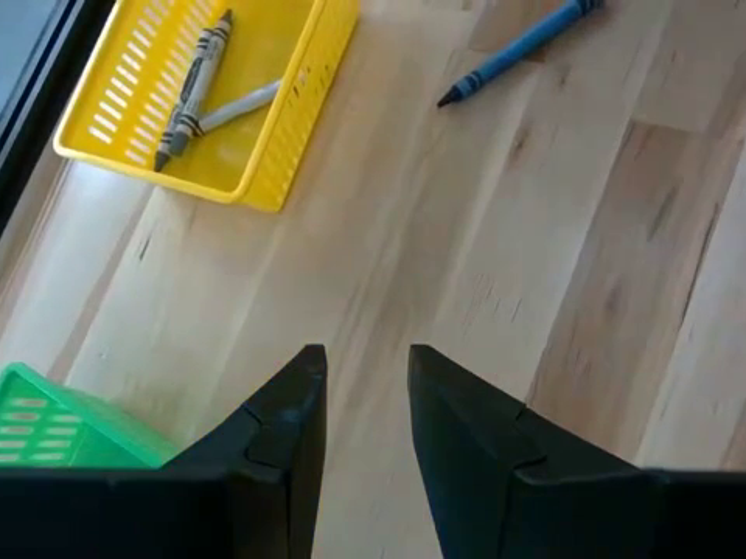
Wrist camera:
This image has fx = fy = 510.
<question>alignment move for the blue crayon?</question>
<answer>Move the gripper 7.3 cm right and 7.2 cm up.</answer>
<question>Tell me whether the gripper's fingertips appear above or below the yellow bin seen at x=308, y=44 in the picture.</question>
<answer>The gripper's fingertips appear below the yellow bin seen at x=308, y=44 in the picture.</answer>
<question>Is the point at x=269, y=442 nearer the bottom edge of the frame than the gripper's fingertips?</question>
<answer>Yes.</answer>
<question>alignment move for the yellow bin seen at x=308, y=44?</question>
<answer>Move the gripper 1.8 cm left and 7.9 cm up.</answer>
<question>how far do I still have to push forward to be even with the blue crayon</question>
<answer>Around 16.5 cm forward.</answer>
